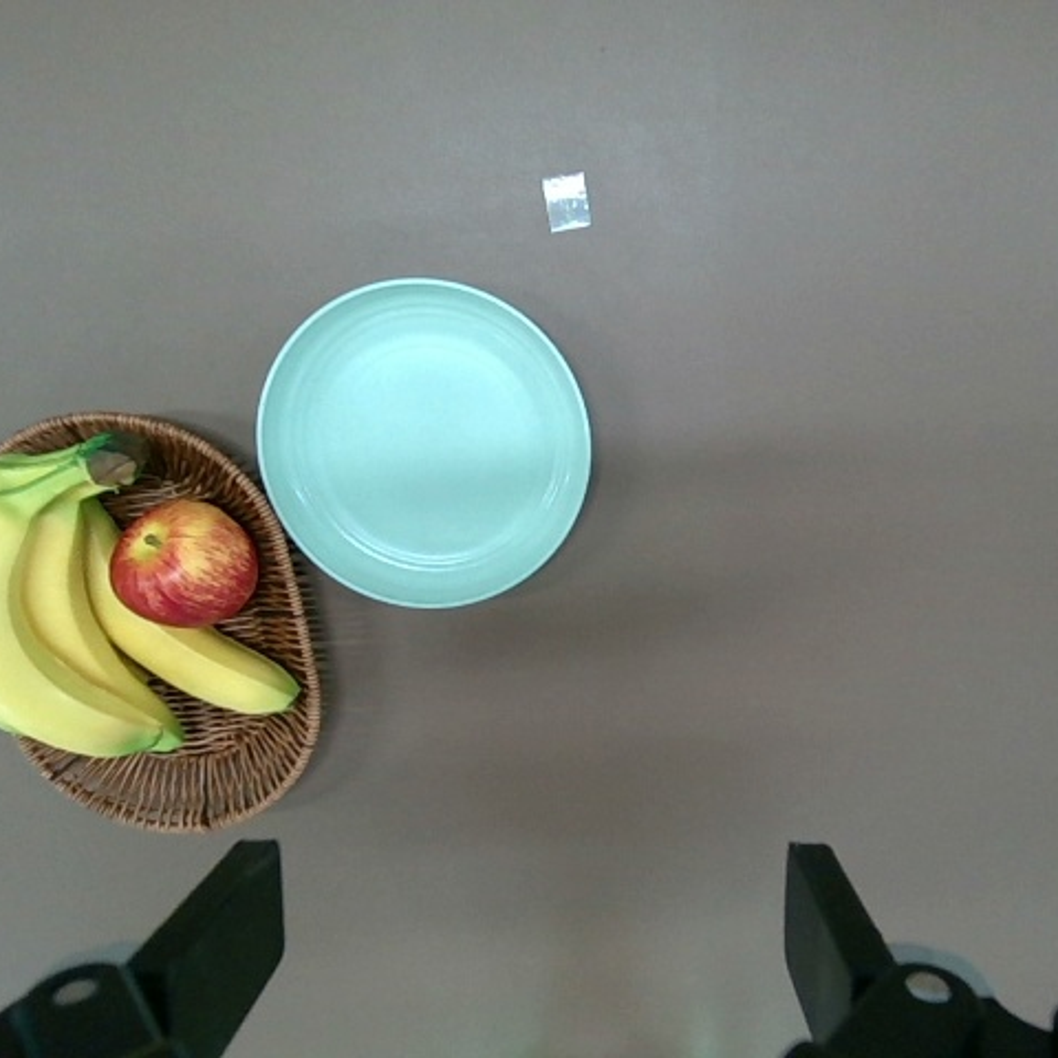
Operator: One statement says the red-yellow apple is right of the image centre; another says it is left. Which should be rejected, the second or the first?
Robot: the first
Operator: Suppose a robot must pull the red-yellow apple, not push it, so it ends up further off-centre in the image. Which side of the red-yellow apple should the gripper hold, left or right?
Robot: left
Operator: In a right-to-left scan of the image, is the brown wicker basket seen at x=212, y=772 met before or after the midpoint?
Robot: after
